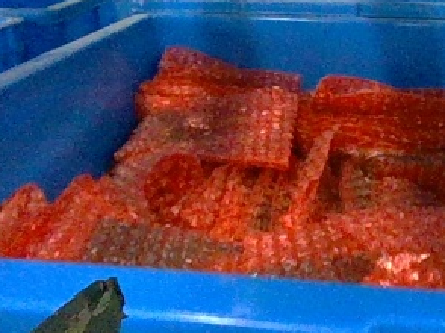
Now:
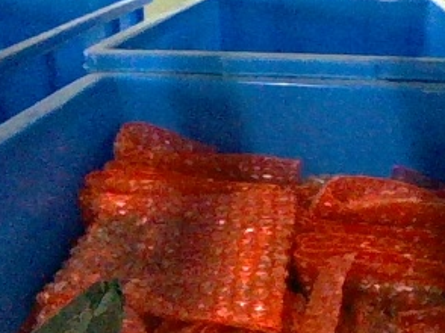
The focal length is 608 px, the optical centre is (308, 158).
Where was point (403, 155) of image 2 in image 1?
[380, 73]
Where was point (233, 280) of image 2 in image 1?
[254, 139]
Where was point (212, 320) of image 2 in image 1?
[241, 160]
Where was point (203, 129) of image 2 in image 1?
[225, 56]
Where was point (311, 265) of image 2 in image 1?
[309, 137]
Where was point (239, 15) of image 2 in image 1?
out of view
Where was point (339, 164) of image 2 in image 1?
hidden
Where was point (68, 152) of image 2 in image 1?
[128, 63]
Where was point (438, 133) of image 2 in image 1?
[407, 58]
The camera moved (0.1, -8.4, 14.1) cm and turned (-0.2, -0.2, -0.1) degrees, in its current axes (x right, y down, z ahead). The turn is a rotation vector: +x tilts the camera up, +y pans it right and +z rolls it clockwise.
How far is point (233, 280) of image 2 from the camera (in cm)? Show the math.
Match in image 1: (254, 139)
Lens distortion: small
Without the rotation = (254, 139) rotated by (0.2, 0.2, 0.1) degrees = (256, 137)
Parallax in y = 137 − 280 = -143 px
Pixels from centre = 137 − 158 = -21 px
Depth = (focal length × move down − pixels from centre × move ahead) / parallax = (608 × (-8.4) − (-21) × 14.1) / (-143) = (-5107.2 − (-296.1)) / (-143) = -4811.1 / (-143) = 33.6 cm
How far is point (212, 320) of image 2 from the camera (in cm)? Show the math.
Match in image 1: (241, 160)
Lens distortion: small
Without the rotation = (241, 160) rotated by (0.2, 0.2, 0.1) degrees = (243, 158)
Parallax in y = 158 − 320 = -162 px
Pixels from centre = 158 − 158 = 0 px
Depth = (focal length × move down − pixels from centre × move ahead) / parallax = (608 × (-8.4) − 0 × 14.1) / (-162) = (-5107.2 − 0) / (-162) = -5107.2 / (-162) = 31.5 cm
